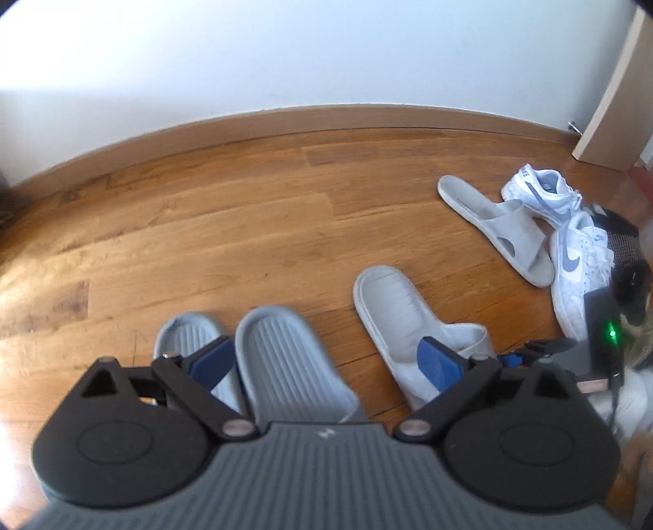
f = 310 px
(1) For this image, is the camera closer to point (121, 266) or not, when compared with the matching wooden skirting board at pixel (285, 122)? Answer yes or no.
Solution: Yes.
